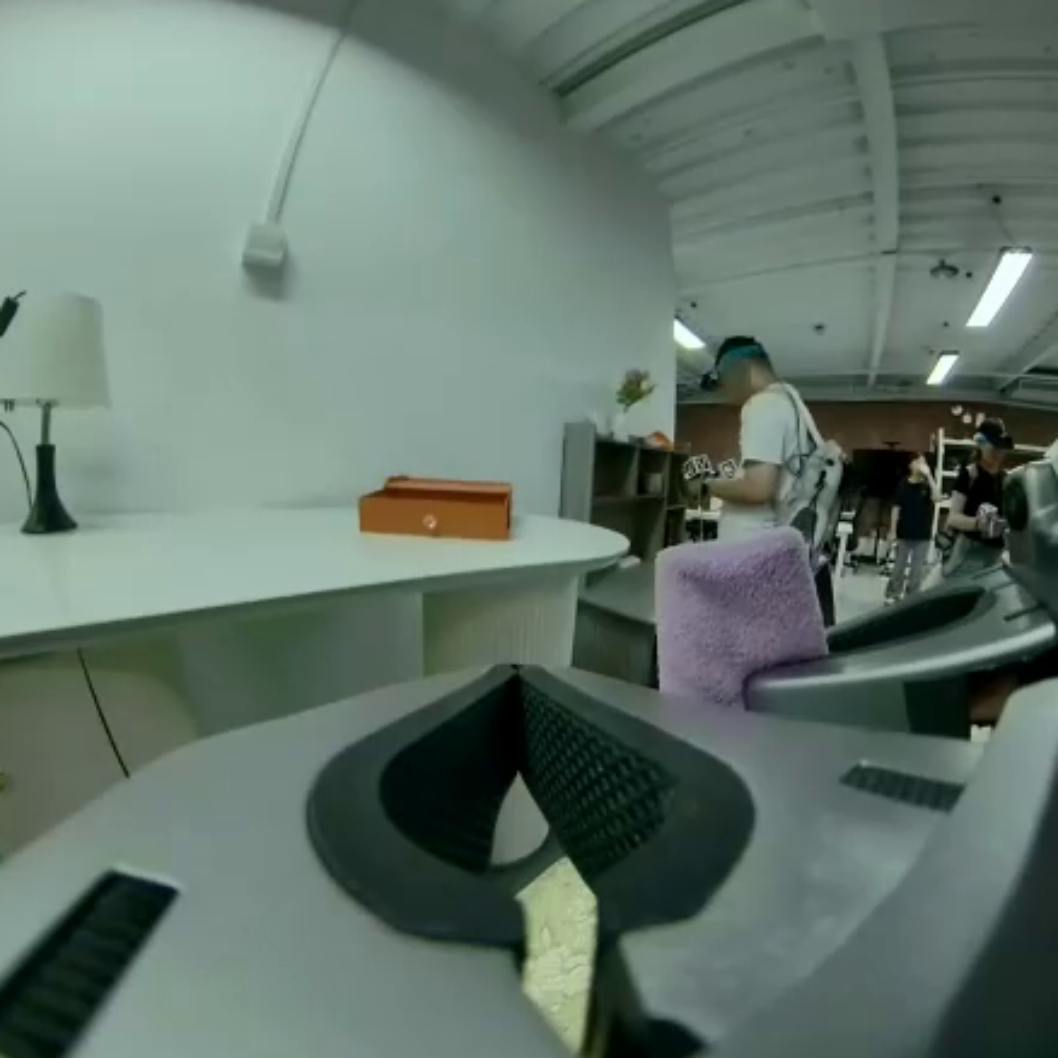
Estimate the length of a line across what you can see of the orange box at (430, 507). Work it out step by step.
Real span ≈ 24.0 cm
Edge pixels: (358, 503), (510, 512)
Span in pixels = sqrt((510 - 358)^2 + (512 - 503)^2) = 152 px
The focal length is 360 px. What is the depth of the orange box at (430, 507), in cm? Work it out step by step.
Distance from the camera = focal length * real span / span in pixels = 360 * 24.0 / 152 = 56.8 cm
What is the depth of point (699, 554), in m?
0.124
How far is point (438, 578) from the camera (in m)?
0.394
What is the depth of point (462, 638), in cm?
55.0
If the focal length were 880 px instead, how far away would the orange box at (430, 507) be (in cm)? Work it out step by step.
Distance from the camera = focal length * real span / span in pixels = 880 * 24.0 / 152 = 138.9 cm
